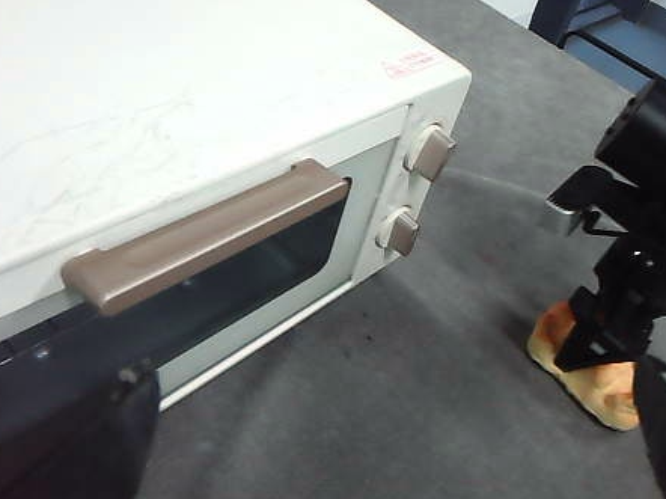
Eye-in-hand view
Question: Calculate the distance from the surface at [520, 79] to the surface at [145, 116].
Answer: ~684 millimeters.

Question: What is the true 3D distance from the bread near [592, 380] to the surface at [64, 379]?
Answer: ~357 millimeters.

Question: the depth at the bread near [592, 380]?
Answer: ~499 millimeters.

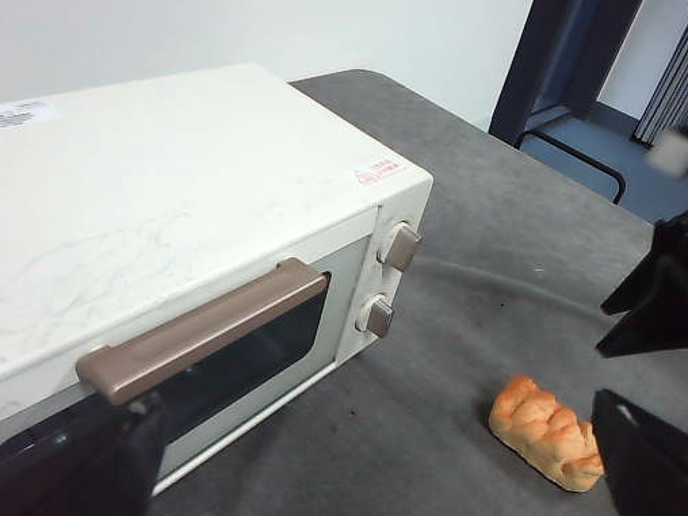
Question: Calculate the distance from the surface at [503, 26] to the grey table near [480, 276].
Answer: ~1074 millimeters.

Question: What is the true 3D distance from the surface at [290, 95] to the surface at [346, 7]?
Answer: ~625 millimeters.

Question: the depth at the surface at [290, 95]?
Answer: ~516 millimeters.

